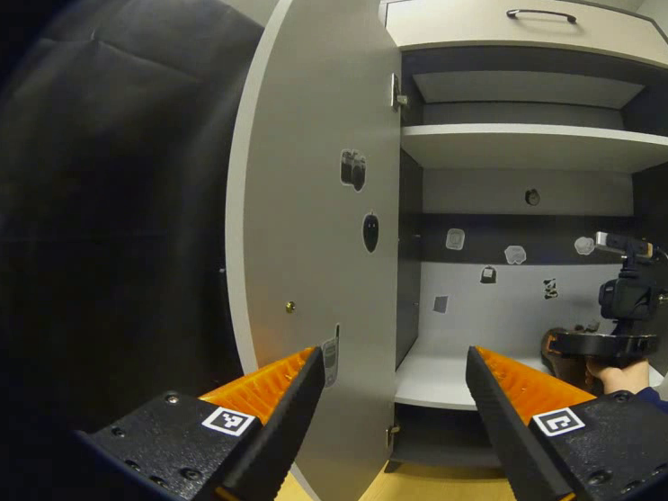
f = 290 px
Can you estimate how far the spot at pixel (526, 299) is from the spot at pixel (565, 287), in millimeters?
92 mm
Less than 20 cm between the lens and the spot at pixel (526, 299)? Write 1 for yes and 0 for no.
0
